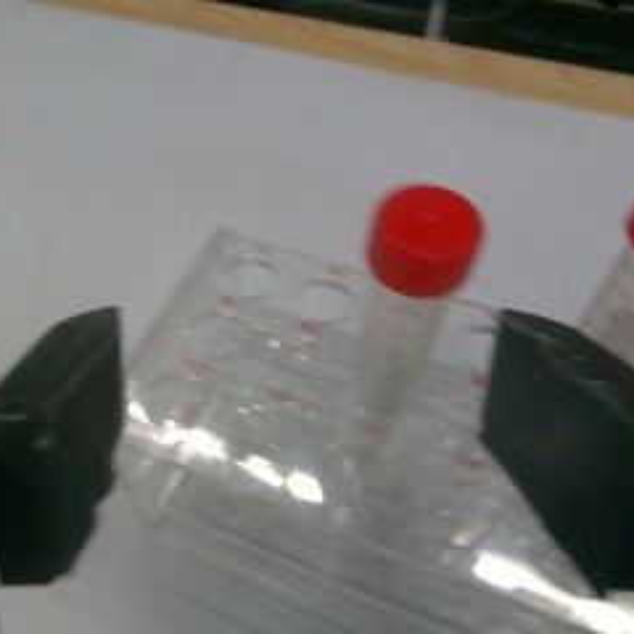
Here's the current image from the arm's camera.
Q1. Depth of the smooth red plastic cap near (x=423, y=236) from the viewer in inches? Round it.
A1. 4 in

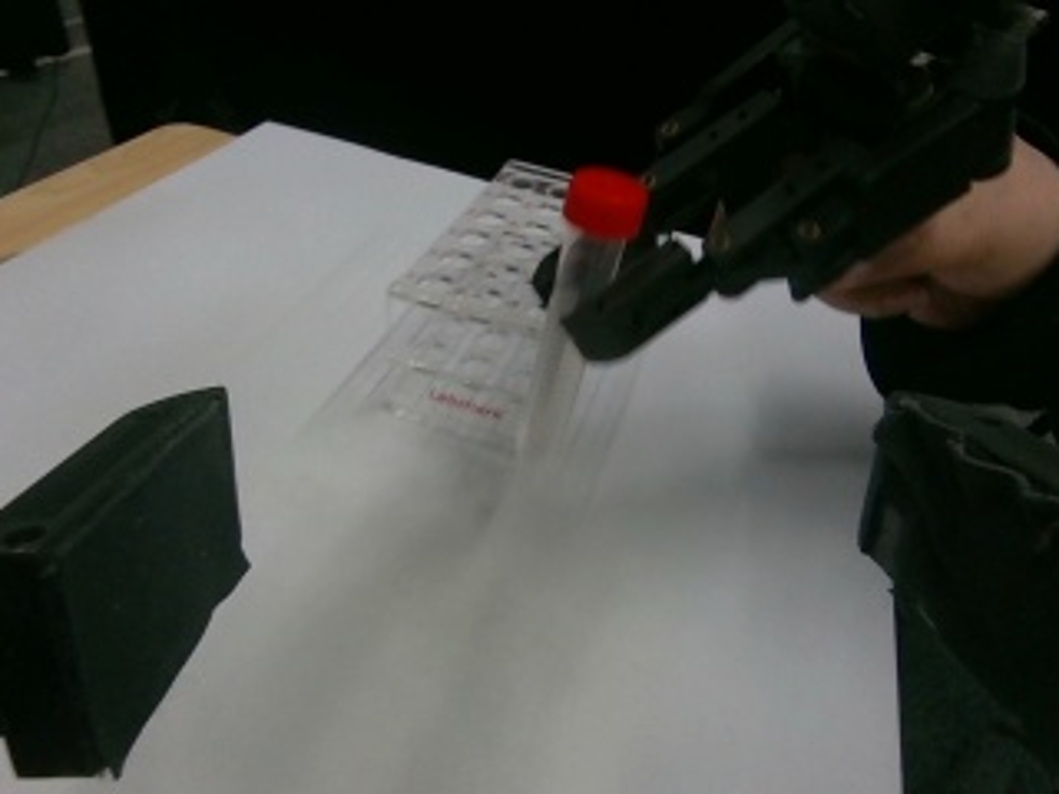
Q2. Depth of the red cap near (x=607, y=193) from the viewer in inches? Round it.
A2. 7 in

